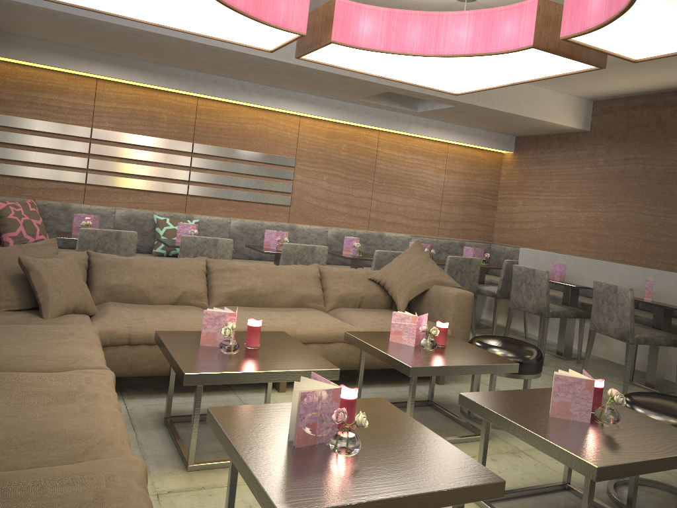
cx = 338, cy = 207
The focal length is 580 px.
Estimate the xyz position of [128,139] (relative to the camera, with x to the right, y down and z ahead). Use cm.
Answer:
(-192, -62, 535)

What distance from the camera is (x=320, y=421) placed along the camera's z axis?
169 centimetres

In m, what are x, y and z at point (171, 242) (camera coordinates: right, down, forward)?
(-1.33, 0.27, 4.65)

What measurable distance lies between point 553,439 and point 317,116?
465 centimetres

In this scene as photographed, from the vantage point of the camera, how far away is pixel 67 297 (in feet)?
9.60

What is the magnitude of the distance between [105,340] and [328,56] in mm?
1867

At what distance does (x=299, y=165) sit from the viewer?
20.1ft

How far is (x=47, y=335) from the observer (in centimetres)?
253

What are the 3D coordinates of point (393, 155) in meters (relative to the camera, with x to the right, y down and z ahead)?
(0.62, -0.59, 6.64)

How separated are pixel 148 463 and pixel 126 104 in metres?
3.78

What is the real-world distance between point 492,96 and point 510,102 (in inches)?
9.4

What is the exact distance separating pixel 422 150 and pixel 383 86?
180cm

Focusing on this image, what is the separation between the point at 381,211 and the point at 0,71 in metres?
3.91

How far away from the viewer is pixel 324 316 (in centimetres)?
364

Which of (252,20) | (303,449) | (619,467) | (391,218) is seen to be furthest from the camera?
(391,218)

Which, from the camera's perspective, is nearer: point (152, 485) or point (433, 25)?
point (152, 485)

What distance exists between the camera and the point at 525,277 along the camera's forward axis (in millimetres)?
4932

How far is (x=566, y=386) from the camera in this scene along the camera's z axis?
2.16m

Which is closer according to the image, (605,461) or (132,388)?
(605,461)

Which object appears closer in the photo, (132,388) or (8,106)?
(132,388)

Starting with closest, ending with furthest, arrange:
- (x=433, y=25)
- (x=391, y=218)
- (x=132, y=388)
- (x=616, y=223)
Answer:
(x=433, y=25), (x=132, y=388), (x=616, y=223), (x=391, y=218)

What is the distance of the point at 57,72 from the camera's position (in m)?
5.07

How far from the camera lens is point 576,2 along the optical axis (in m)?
2.39
